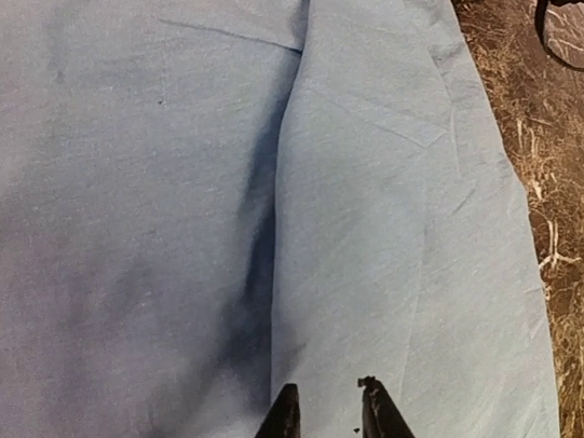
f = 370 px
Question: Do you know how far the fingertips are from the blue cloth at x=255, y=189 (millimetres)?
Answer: 73 mm

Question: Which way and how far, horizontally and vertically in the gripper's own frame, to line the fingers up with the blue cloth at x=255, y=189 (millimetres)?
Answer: left: 27 mm, up: 39 mm

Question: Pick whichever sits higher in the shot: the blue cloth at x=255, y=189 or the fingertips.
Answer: the blue cloth at x=255, y=189

